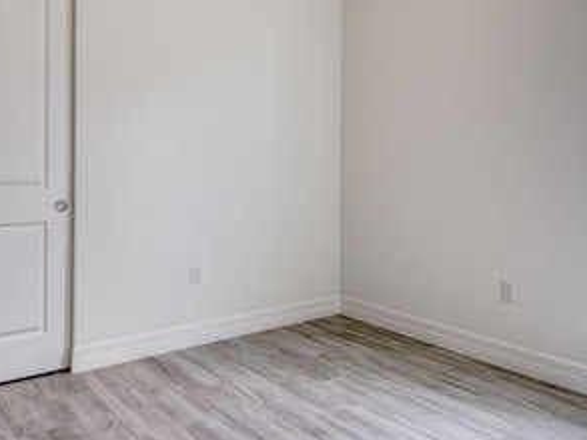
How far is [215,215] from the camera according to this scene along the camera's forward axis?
11.9ft

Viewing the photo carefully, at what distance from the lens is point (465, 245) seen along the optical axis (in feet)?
11.5

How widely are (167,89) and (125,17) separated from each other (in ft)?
1.55

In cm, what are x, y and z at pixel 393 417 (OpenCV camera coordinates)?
(45, 87, 272)

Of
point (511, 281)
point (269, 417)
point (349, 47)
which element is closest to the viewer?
point (269, 417)

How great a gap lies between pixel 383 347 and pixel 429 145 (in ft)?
4.25

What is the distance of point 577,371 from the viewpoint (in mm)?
3051

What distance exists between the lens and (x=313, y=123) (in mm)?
4080

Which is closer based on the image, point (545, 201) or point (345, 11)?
point (545, 201)

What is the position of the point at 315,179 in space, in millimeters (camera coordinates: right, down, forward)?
(154, -314, 4138)

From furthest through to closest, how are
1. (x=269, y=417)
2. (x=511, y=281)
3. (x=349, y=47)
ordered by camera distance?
1. (x=349, y=47)
2. (x=511, y=281)
3. (x=269, y=417)

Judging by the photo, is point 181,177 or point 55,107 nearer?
point 55,107

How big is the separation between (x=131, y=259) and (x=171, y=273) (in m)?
0.28

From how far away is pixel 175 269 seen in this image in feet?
11.4

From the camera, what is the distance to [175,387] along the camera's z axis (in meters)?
2.97

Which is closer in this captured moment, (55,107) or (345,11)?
(55,107)

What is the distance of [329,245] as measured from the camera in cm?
427

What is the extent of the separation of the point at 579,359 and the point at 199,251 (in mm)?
2155

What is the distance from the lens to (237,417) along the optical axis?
8.78 feet

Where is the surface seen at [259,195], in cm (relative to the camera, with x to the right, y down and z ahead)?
(-24, -18, 383)

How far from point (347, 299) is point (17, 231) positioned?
235 cm

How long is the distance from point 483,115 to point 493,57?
34 cm

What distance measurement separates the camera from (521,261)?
3.24 metres
